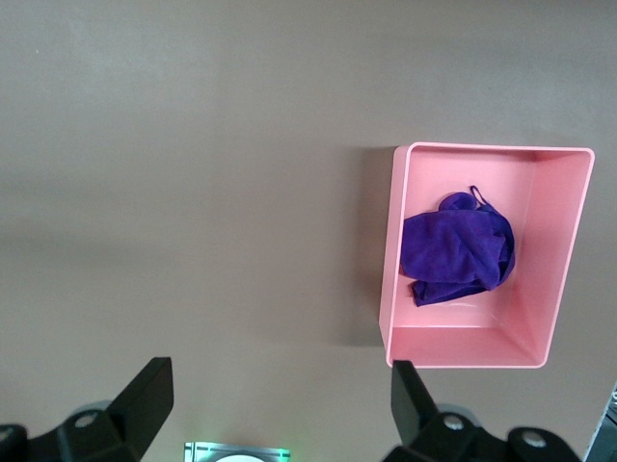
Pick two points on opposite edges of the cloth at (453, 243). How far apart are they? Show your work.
Physical size ≈ 15.5 cm
Edge pixels: (438, 206), (475, 293)
Apparent size = √((475 − 438)² + (293 − 206)²) = 95 px
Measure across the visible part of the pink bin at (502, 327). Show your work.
Physical size ≈ 33.3 cm
Edge pixels: (475, 366), (494, 147)
Apparent size = √((494 − 475)² + (366 − 147)²) = 220 px
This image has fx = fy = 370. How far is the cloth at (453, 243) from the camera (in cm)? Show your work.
Distance from the camera = focal length × physical size ÷ apparent size = 370 × 15.5 ÷ 95 = 60.4 cm
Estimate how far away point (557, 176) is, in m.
0.529
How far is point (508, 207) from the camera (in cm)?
58.8
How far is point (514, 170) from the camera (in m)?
0.572
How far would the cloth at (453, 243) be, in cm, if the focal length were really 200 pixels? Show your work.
Distance from the camera = focal length × physical size ÷ apparent size = 200 × 15.5 ÷ 95 = 32.6 cm
